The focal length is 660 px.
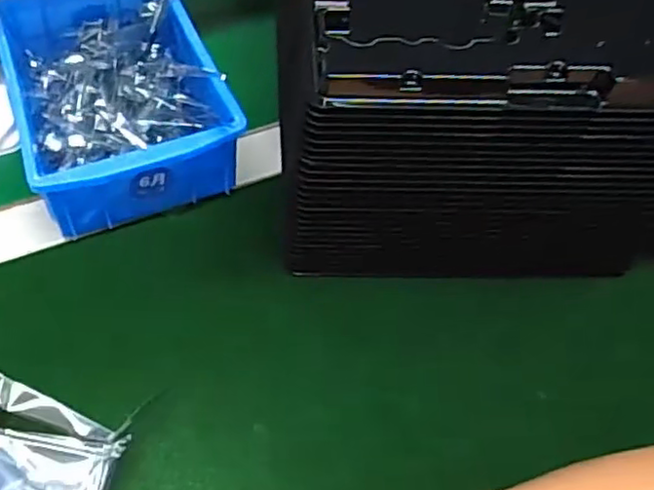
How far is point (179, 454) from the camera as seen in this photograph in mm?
338

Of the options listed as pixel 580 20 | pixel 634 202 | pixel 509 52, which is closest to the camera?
pixel 509 52

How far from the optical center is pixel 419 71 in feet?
0.982

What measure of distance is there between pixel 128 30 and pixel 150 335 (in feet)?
0.781

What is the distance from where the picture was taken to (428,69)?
0.302 m

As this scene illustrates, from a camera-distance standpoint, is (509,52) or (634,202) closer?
(509,52)

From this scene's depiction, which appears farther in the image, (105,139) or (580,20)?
(105,139)

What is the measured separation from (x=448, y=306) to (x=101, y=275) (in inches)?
8.06

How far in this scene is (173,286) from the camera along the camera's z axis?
15.35 inches

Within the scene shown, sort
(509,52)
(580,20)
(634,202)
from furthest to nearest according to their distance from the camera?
(634,202) → (580,20) → (509,52)

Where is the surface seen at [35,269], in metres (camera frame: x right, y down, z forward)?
(-0.183, 0.016, 0.389)

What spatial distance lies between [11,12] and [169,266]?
234 millimetres

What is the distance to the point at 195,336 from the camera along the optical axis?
0.374 metres

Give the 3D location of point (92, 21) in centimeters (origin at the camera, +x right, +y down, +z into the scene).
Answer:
(-17.7, -16.8, 47.5)

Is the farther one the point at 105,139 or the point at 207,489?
the point at 105,139

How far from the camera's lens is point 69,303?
0.376 meters

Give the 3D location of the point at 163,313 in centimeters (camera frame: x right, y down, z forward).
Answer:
(-9.8, 4.1, 38.0)

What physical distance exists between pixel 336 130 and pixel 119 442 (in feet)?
0.599

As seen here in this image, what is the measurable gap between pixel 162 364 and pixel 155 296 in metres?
0.043

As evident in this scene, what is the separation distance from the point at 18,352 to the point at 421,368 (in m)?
0.226

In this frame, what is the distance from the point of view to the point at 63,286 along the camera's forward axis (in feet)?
1.254

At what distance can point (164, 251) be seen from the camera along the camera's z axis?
0.404 meters

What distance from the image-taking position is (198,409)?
0.353 m
